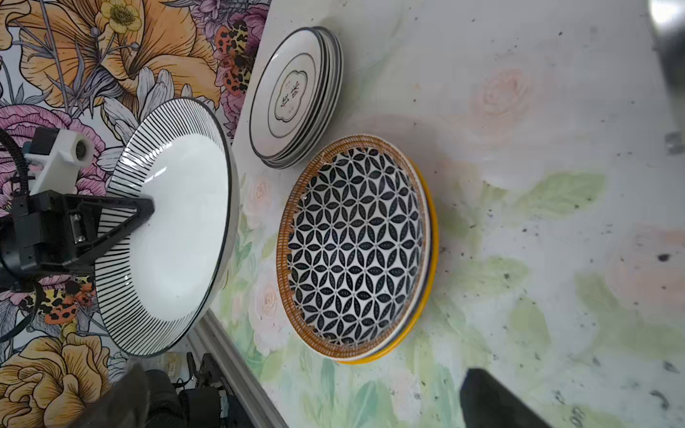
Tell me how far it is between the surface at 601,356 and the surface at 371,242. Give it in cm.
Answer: Approximately 17.9 cm.
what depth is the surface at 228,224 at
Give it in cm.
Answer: Roughly 20.6 cm.
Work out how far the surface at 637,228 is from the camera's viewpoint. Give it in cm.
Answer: Looks like 21.1 cm.
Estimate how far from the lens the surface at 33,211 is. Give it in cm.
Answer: 25.6 cm.
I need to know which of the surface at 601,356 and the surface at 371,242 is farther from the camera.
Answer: Probably the surface at 371,242.
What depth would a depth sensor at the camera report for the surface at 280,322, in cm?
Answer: I'd estimate 43.6 cm.
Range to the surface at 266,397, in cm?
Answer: 42.6 cm from the camera.
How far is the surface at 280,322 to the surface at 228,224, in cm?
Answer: My estimate is 26.6 cm.
